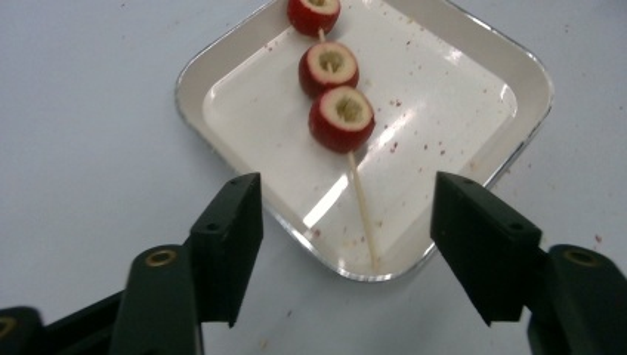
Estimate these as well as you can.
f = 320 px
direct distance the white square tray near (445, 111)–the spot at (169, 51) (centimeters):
17
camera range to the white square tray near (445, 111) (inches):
7
